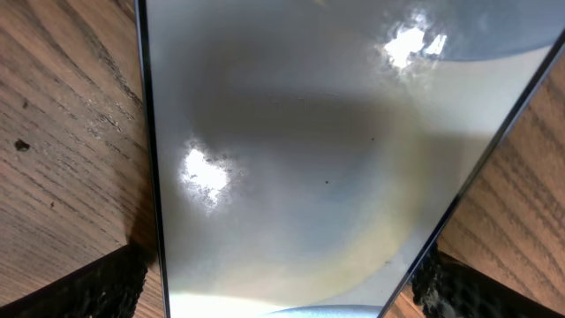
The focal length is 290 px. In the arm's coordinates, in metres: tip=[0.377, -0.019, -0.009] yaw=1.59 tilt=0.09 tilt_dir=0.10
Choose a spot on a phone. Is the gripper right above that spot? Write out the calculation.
Phone: pixel (334, 106)
Spot straight below the gripper: (280, 260)
Gap right in the picture ≈ 0.012 m
Gap up in the picture ≈ 0.056 m
Picture right, in the arm's axes = (cos(yaw), sin(yaw)) = (cos(1.59), sin(1.59)) = (-0.019, 1.000)
Picture up, in the arm's axes = (-sin(yaw), cos(yaw)) = (-1.000, -0.019)
Move = gap right × picture right + gap up × picture up = 0.012 × (-0.019, 1.000) + 0.056 × (-1.000, -0.019) = (-0.056, 0.011) m
New position = tip + move = (0.377, -0.019) + (-0.056, 0.011) = (0.321, -0.008) m
Distance to move = √((-0.056)² + 0.011²) = 0.057 m
Lined up (within 0.02 m)? 0.057 ≥ 0.02, so no
